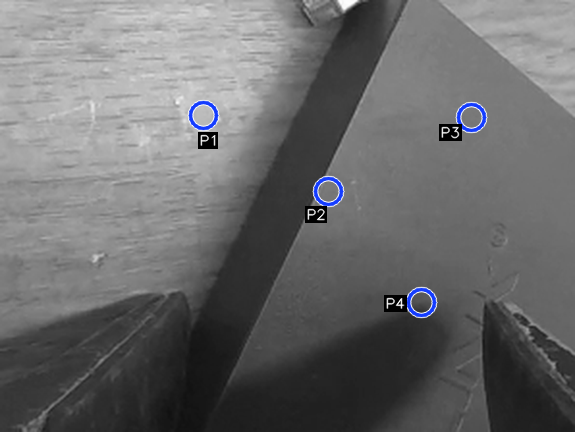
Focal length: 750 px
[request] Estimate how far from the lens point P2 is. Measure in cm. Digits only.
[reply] 14.2
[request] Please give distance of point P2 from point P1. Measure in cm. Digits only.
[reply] 3.4
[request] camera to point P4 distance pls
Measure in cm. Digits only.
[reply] 15.3
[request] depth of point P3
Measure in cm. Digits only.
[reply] 15.7
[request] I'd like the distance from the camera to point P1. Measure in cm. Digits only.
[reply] 15.8
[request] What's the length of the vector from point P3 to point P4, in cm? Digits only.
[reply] 4.1
